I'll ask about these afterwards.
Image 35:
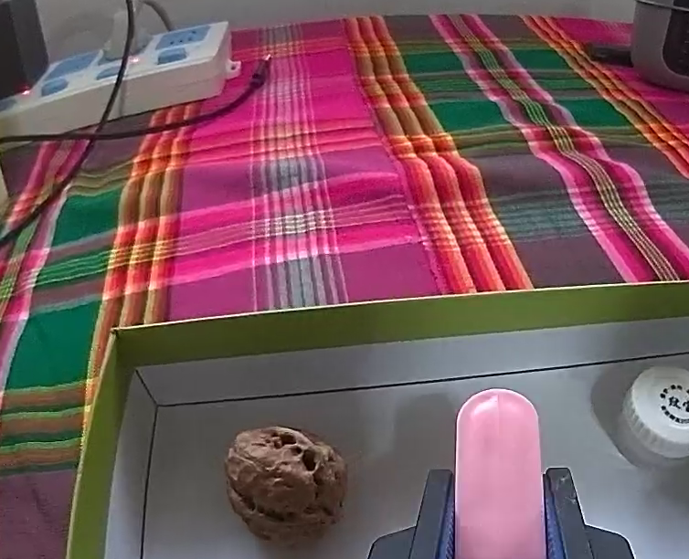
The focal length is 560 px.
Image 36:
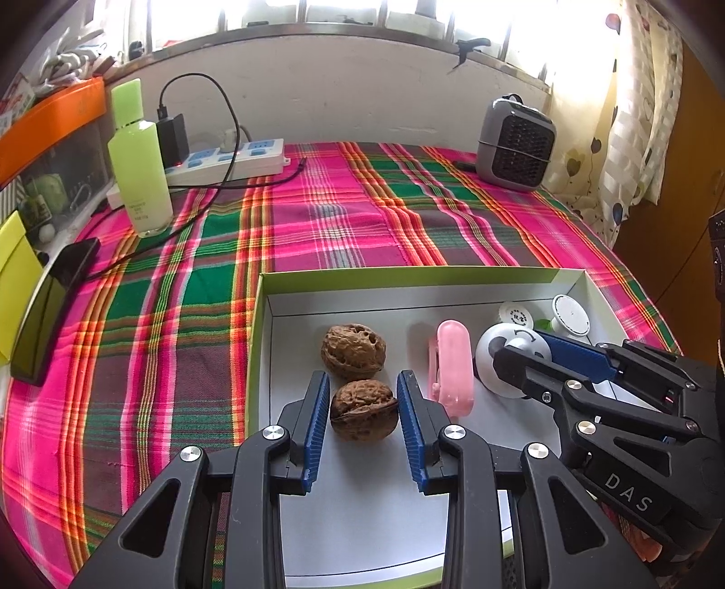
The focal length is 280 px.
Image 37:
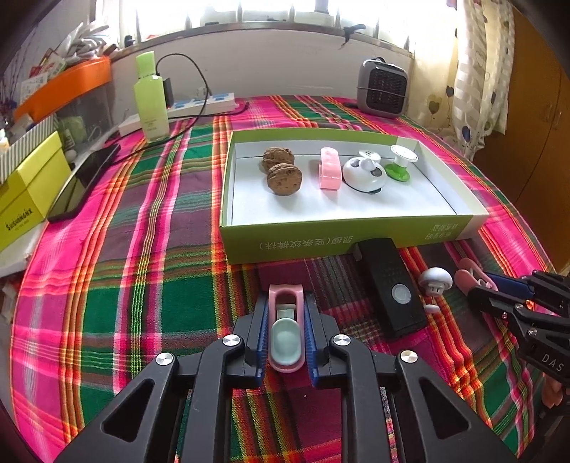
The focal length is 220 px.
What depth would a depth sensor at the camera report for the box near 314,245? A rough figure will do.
14 centimeters.

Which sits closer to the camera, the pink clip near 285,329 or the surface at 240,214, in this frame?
The pink clip near 285,329.

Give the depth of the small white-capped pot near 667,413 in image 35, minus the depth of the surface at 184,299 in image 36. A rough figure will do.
-4 centimeters.

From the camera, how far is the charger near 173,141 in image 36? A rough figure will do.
24 centimeters.

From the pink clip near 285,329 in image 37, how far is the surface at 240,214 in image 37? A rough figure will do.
10 centimeters.

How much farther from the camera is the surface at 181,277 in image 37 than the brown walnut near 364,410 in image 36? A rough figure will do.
3 centimeters.

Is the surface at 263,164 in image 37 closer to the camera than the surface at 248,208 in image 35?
Yes.

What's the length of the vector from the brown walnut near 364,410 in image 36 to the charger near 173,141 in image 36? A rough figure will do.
36 centimeters.

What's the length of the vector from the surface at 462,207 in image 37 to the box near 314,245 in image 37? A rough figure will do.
19 centimeters.

